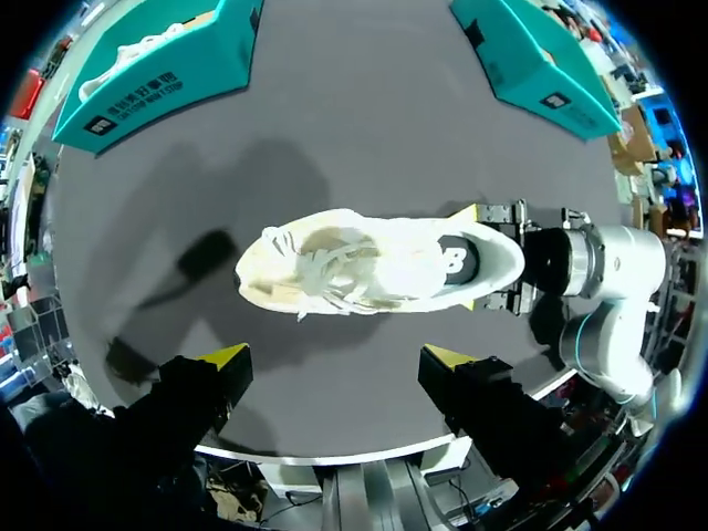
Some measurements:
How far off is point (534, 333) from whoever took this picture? 12.6 in from the camera.
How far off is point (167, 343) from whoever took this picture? 10.9 in from the camera.
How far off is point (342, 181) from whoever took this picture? 10.5 in from the camera.
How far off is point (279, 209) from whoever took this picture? 10.5 in from the camera.
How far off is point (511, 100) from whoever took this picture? 9.7 in from the camera.
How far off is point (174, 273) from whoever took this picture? 10.5 in from the camera.
